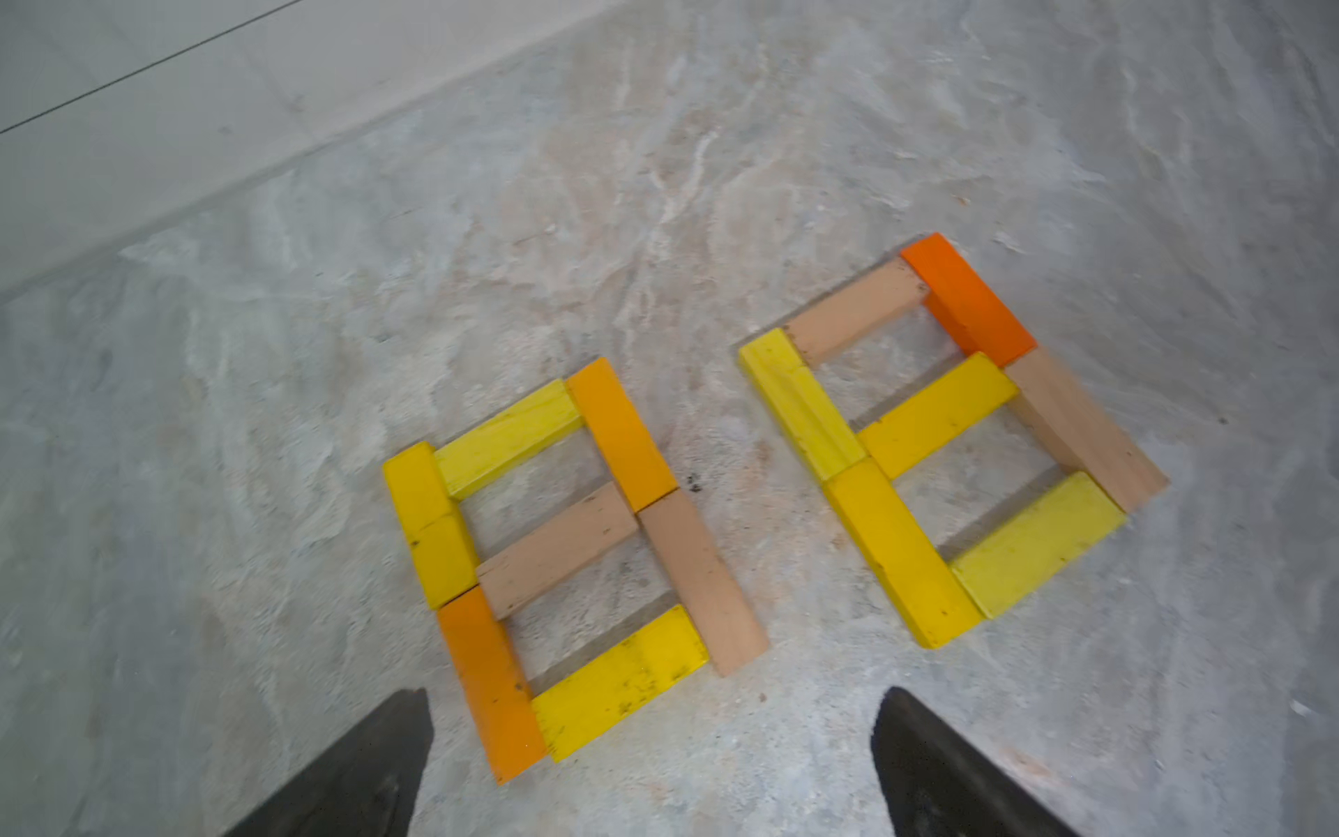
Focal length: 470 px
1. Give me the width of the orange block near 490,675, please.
3.1 cm.
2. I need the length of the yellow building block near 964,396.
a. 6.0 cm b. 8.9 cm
b.
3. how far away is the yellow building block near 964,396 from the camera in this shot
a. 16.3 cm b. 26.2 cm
b.
